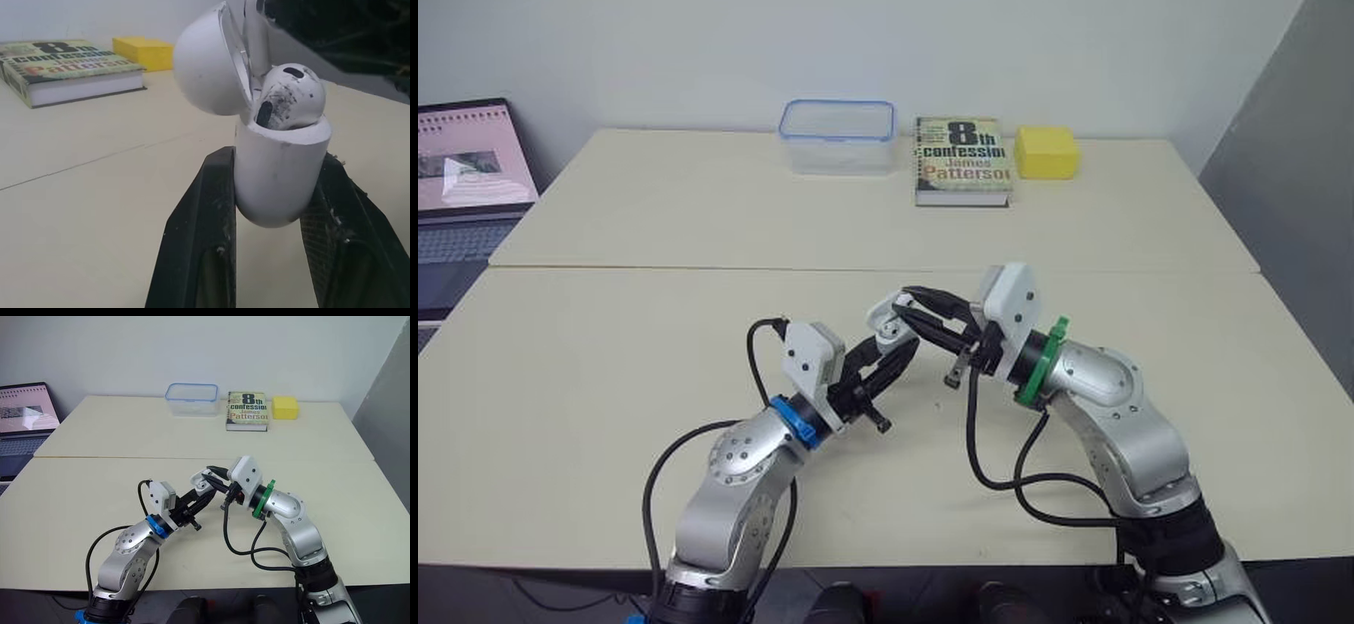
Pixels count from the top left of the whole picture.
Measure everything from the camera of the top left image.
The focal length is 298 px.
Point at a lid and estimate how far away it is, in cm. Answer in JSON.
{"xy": [207, 63], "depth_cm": 5.8}
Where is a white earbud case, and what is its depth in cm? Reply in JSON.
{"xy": [277, 172], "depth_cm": 6.2}
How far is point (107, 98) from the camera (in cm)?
41.6
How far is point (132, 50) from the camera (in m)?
0.531
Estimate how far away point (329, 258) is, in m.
0.061
